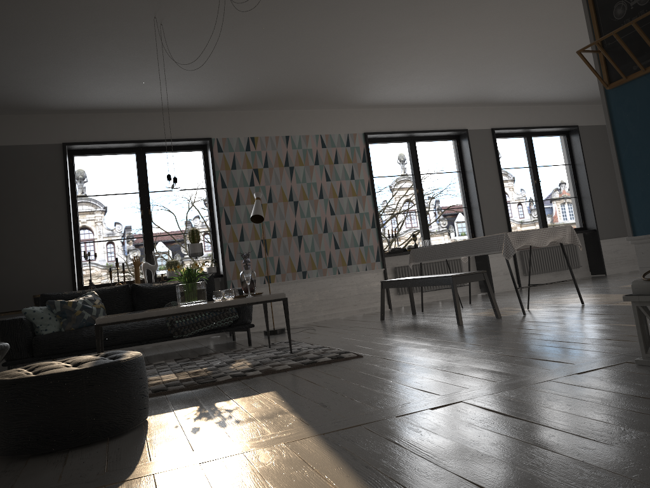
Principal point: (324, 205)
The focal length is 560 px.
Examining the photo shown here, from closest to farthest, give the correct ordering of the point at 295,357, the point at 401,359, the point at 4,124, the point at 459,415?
the point at 459,415, the point at 401,359, the point at 295,357, the point at 4,124

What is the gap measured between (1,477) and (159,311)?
207 cm

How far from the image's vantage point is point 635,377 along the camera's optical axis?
242 cm

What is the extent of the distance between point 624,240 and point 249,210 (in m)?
6.64

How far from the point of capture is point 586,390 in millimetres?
2308

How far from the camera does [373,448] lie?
1922mm

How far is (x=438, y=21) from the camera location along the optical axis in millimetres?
5725

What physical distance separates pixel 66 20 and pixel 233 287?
385 centimetres

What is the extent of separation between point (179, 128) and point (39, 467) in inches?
224

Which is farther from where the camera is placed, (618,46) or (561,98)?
(561,98)

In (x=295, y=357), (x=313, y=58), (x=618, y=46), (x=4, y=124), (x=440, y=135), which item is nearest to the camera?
(x=618, y=46)

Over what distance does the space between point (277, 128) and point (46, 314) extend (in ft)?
12.9

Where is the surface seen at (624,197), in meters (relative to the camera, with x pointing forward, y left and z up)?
(3.04, -1.62, 0.04)

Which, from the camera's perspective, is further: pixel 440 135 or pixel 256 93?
pixel 440 135

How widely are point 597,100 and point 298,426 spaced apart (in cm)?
929

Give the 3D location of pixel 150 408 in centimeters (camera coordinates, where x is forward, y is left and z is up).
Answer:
(313, 97, -113)

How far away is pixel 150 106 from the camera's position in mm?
7124

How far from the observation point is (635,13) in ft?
9.50

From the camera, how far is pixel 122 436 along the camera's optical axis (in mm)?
2566

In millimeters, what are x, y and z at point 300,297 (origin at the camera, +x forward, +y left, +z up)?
(7650, 333, -1245)

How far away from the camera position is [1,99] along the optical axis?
6264 mm

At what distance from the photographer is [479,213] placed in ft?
29.0

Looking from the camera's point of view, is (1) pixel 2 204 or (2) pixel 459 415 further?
(1) pixel 2 204
